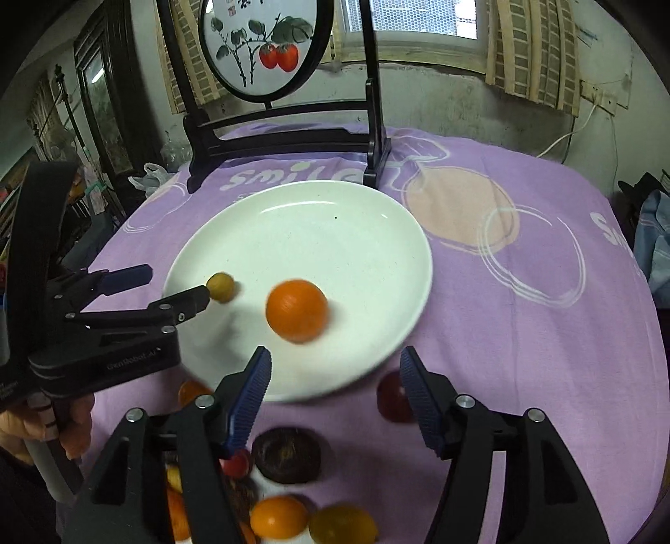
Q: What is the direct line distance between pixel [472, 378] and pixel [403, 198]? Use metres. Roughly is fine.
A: roughly 0.22m
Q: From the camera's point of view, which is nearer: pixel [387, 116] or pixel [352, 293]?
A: That would be pixel [352, 293].
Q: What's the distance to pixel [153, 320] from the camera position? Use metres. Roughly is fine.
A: The depth is 0.11m.
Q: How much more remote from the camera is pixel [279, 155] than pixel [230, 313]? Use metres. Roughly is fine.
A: Pixel [279, 155] sits 0.19m further back.
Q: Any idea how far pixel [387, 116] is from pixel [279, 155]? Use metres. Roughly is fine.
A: Best guess: 0.64m.
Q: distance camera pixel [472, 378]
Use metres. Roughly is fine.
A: About 0.17m from the camera.
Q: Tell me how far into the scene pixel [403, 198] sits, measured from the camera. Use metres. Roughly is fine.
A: It's about 0.30m away.
